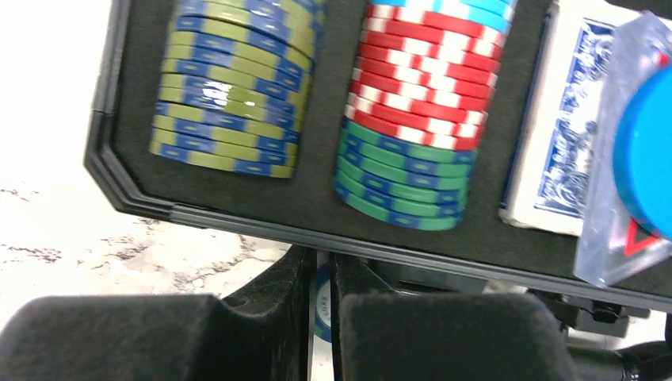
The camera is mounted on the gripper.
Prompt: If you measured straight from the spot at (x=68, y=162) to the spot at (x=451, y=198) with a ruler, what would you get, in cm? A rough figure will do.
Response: 15cm

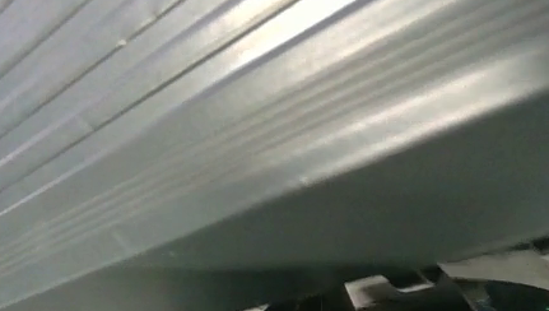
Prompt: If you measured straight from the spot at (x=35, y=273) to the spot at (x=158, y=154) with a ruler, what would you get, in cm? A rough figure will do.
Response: 3cm

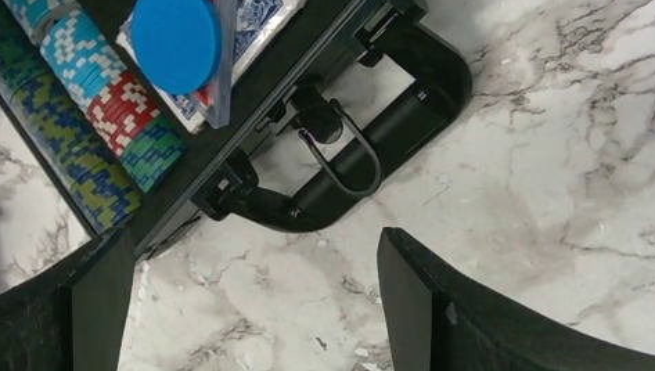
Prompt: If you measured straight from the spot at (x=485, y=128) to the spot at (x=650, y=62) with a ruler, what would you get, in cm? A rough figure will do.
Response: 7cm

